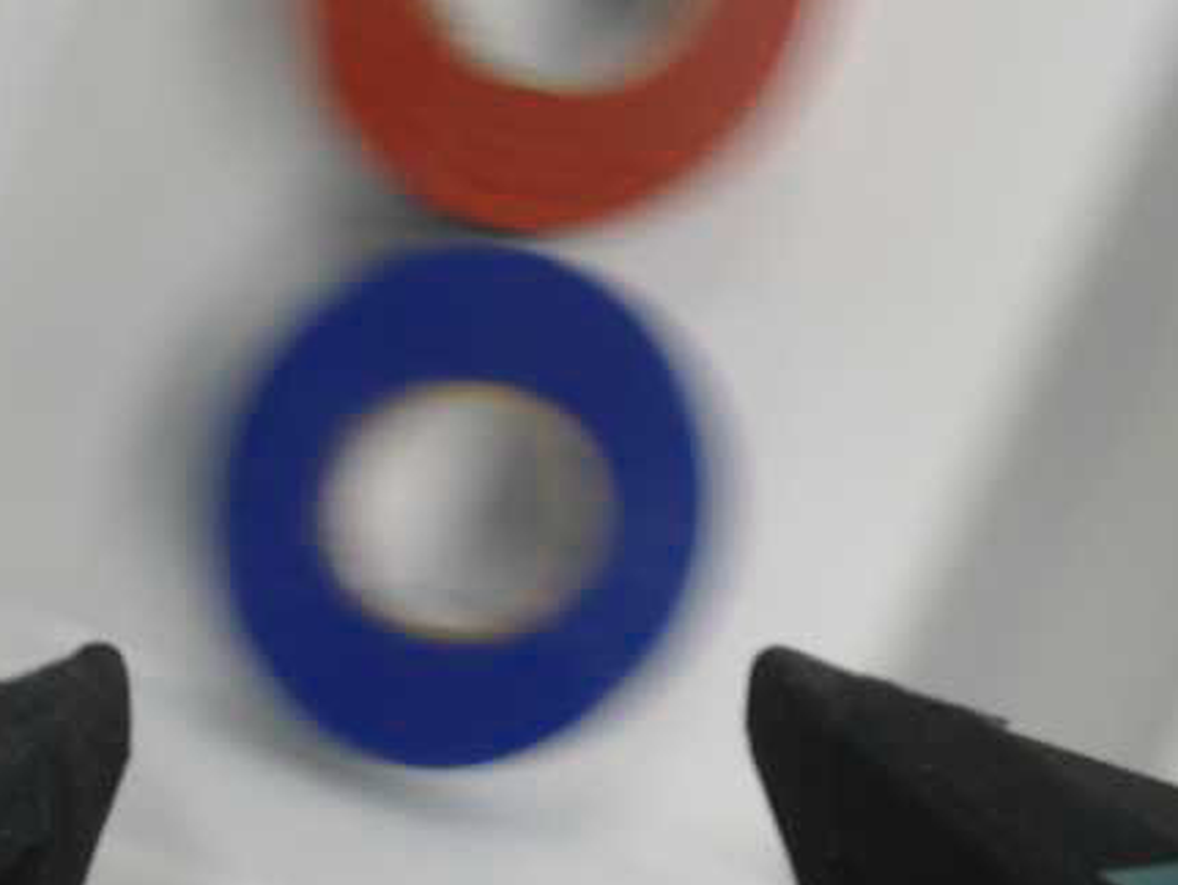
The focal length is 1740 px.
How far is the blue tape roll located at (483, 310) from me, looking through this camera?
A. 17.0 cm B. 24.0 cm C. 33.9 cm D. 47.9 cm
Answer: B
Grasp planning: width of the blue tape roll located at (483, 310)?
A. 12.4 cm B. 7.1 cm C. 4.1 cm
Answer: B
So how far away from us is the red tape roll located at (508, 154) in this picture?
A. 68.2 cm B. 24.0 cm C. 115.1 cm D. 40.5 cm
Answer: B
